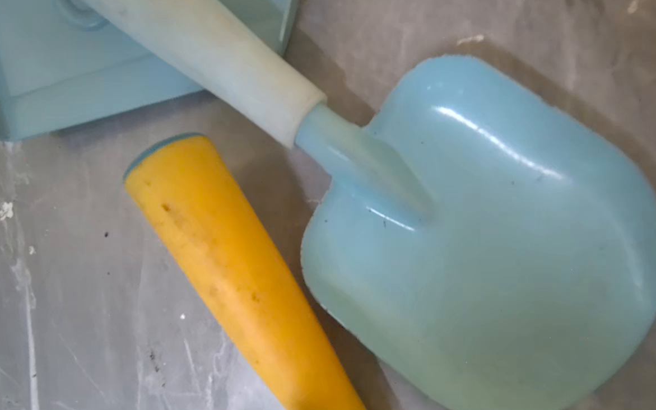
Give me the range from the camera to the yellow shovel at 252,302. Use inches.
Its depth is about 4.0 inches.
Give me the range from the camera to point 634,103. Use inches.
Its depth is about 3.7 inches.
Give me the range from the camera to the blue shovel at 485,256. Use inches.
Its depth is about 4.0 inches.
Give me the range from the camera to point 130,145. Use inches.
Its depth is about 5.6 inches.
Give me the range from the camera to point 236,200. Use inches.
Its depth is about 4.2 inches.
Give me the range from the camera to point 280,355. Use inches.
Its depth is about 4.0 inches.
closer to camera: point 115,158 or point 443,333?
I'd say point 443,333.
